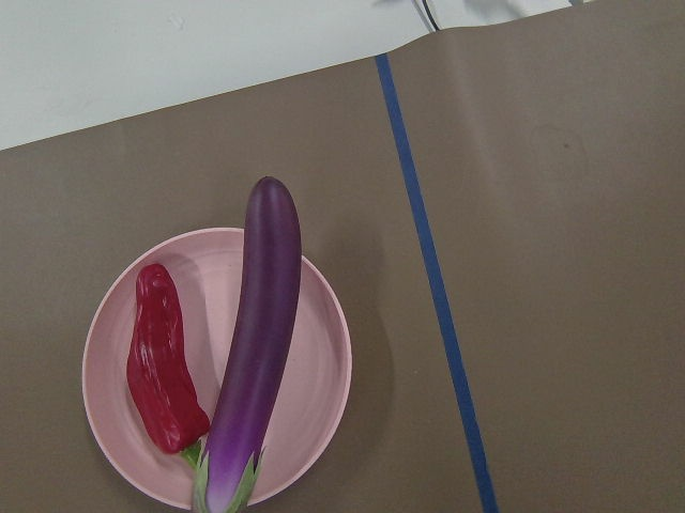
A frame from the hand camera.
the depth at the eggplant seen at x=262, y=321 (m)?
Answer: 0.321 meters
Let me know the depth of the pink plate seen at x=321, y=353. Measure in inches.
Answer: 14.5 inches
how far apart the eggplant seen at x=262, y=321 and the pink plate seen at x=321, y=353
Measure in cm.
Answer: 6.6 centimeters
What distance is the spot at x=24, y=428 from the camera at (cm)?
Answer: 39.4 centimeters
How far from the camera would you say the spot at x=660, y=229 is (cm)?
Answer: 36.2 centimeters
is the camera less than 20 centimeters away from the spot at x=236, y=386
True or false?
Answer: false
